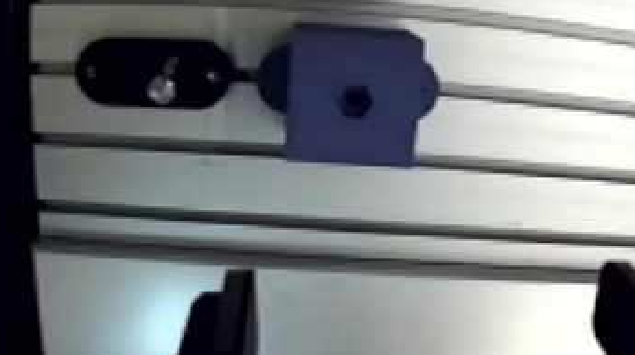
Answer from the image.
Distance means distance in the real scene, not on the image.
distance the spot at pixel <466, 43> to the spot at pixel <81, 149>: 27 centimetres
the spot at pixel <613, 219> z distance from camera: 49 centimetres
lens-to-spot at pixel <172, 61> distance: 44 centimetres
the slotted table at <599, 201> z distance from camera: 49 centimetres
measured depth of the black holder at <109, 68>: 45 centimetres
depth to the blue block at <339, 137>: 40 centimetres
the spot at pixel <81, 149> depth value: 47 centimetres
